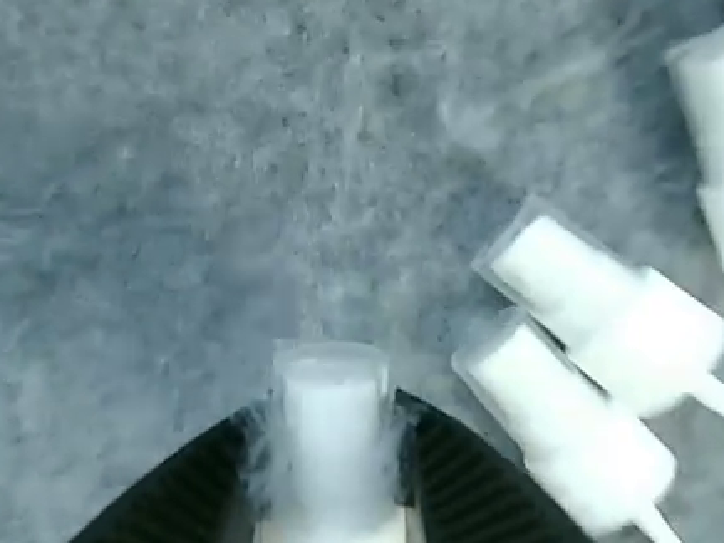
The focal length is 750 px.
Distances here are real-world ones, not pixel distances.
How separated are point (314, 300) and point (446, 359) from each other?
29 millimetres

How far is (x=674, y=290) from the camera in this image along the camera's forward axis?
13.1 cm

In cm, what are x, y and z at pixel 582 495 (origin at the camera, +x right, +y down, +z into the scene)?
(4.0, 4.1, 13.8)

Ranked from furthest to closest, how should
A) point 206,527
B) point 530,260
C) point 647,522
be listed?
point 647,522 → point 530,260 → point 206,527

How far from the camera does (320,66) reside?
137 mm

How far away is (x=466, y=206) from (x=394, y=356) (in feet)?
0.107

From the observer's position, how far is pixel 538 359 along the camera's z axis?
0.452 ft

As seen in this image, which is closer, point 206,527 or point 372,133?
point 206,527

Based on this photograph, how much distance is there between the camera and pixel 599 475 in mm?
135

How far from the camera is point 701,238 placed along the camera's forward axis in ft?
0.470

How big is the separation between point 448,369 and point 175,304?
5.6cm

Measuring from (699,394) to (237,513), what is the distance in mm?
94

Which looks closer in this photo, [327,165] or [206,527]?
[206,527]

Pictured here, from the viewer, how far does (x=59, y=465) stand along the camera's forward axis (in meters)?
0.160

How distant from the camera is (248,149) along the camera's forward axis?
5.58 inches

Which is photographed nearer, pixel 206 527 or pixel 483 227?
pixel 206 527

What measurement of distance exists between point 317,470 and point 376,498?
11 mm

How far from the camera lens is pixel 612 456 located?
13.4 centimetres

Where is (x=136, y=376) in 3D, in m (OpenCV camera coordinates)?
(-0.047, 0.022, 0.154)

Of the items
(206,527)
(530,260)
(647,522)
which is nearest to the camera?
(206,527)

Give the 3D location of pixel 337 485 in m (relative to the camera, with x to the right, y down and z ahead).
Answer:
(-0.004, 0.034, 0.117)

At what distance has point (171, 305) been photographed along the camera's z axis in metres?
0.150

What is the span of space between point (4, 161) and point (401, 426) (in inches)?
3.56
